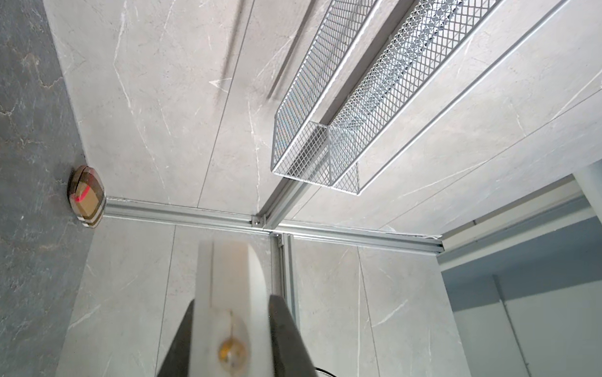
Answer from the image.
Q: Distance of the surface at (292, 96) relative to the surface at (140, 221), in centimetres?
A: I get 55.5 cm.
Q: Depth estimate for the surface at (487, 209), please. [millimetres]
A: Roughly 913 mm from the viewpoint.
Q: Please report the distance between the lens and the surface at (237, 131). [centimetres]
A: I'd estimate 55.9 cm.
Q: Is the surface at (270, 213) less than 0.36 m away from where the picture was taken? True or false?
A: false
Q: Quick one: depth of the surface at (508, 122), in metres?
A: 0.595 m from the camera.
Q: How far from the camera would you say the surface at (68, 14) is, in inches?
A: Depth: 12.6 in.
